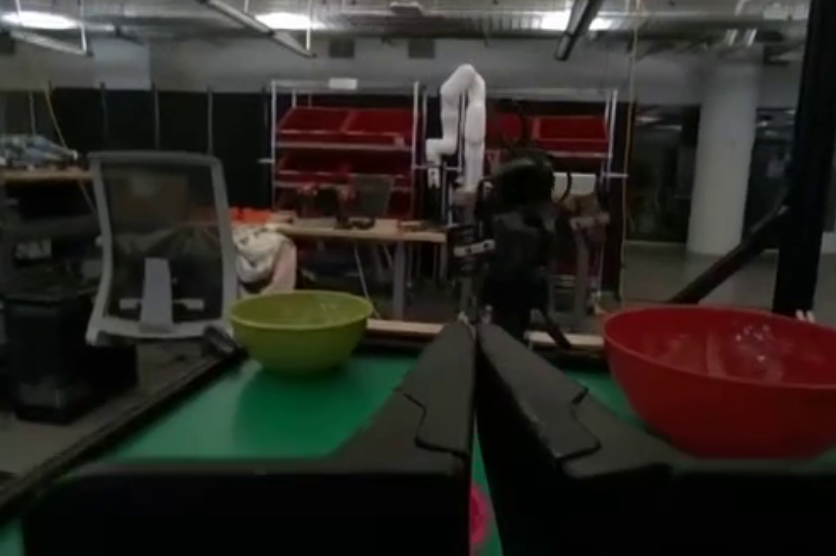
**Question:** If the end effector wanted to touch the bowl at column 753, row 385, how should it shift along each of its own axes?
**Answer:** Right: 9.9 inches, down: 7.8 inches, forward: 11.4 inches

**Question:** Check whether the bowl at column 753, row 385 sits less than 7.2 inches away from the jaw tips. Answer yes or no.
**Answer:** No

